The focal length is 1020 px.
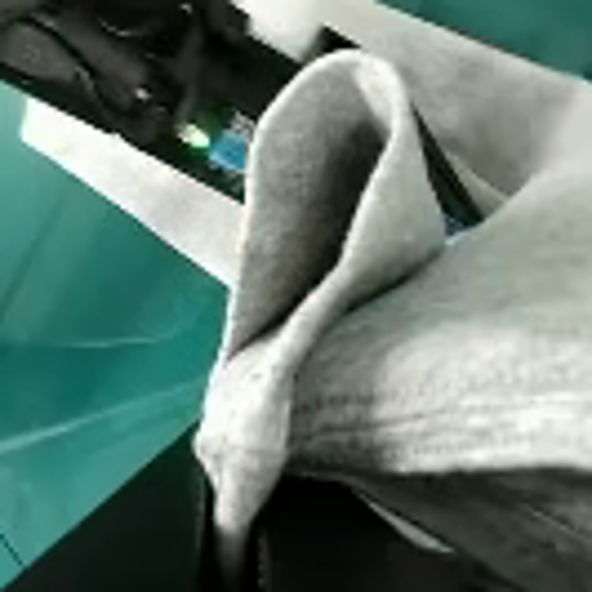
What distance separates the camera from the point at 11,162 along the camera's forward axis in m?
0.621

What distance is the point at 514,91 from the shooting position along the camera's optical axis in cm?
42.2

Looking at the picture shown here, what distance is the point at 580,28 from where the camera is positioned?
43.1 centimetres

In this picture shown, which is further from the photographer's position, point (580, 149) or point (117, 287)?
point (117, 287)

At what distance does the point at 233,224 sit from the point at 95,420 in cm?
16.1

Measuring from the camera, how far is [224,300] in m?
0.522

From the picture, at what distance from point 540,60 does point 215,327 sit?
20.0 centimetres

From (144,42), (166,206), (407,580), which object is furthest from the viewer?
(166,206)

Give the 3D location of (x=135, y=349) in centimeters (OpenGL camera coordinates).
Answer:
(-8.8, -2.9, -55.3)

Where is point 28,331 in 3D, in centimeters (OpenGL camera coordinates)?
(-16.1, -2.2, -60.4)

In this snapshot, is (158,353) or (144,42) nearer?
(144,42)

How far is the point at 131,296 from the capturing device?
55.8 cm

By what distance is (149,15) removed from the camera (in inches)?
13.63

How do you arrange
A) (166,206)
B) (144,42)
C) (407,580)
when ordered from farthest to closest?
(166,206) → (144,42) → (407,580)

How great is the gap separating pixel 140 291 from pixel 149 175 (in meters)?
0.066

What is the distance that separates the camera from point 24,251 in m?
0.609

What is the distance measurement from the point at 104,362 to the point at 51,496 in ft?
0.299

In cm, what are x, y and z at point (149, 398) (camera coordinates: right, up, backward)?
(-7.9, -5.5, -54.6)

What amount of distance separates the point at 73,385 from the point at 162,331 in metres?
0.076

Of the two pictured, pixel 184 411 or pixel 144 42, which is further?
pixel 184 411

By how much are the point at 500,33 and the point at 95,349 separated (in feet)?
0.900

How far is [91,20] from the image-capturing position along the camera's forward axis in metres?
0.338

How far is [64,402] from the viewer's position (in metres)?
0.584
